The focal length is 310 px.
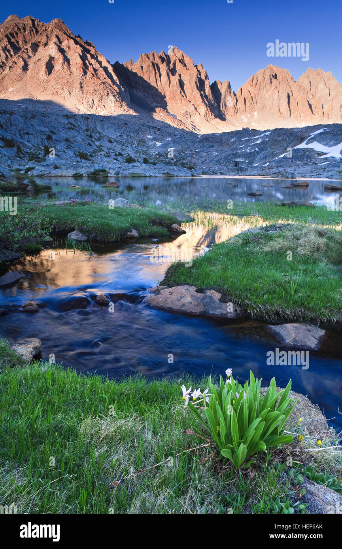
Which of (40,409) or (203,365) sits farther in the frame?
(203,365)

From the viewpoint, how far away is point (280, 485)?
2861 mm

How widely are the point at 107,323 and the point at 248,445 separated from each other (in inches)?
257

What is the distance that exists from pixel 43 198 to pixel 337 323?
28443 mm

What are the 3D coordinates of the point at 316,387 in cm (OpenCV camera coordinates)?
(290, 226, 624)

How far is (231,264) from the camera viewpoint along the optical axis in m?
12.0

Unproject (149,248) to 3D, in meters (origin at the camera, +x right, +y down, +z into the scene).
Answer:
(-1.21, -1.45, 17.72)

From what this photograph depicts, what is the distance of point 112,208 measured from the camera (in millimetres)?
24096

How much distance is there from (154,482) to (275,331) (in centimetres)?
609

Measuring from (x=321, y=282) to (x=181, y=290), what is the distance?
4470 mm

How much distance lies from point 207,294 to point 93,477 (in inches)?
290

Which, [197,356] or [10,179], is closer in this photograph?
[197,356]

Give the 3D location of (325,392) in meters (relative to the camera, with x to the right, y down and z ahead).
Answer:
(3.00, 2.30, 6.06)

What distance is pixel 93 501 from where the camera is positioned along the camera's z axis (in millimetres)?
2686

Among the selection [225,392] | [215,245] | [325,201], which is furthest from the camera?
[325,201]

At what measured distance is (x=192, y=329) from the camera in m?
8.66

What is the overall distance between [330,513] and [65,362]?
5593mm

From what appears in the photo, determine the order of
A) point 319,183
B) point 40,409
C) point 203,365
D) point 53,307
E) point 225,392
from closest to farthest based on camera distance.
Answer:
point 225,392 < point 40,409 < point 203,365 < point 53,307 < point 319,183

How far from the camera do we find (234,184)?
7286cm

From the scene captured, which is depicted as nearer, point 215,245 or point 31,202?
point 215,245

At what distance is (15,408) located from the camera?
3904 millimetres

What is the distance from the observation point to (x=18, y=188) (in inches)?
1420

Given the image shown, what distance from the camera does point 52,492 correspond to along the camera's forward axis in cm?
281
